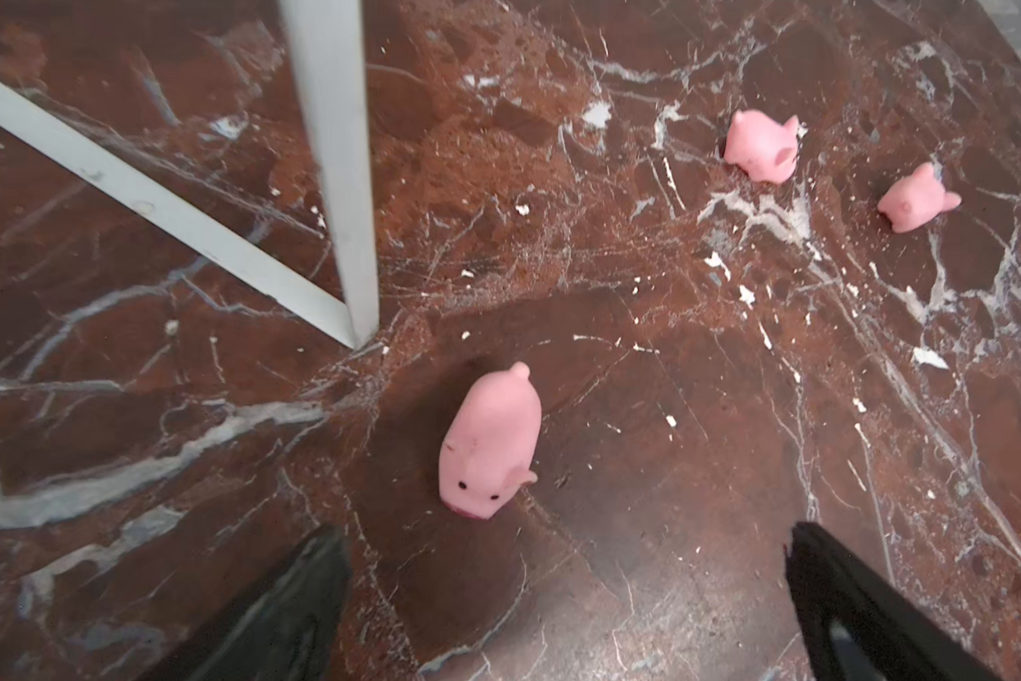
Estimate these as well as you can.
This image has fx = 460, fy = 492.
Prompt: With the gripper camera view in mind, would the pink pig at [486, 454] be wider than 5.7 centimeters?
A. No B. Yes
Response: A

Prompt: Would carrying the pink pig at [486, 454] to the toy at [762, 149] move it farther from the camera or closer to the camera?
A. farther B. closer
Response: A

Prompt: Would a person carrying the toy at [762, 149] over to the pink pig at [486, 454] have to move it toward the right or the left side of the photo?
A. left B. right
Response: A

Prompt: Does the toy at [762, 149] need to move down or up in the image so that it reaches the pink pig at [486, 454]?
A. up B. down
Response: B

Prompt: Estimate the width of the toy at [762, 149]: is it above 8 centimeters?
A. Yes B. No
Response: B

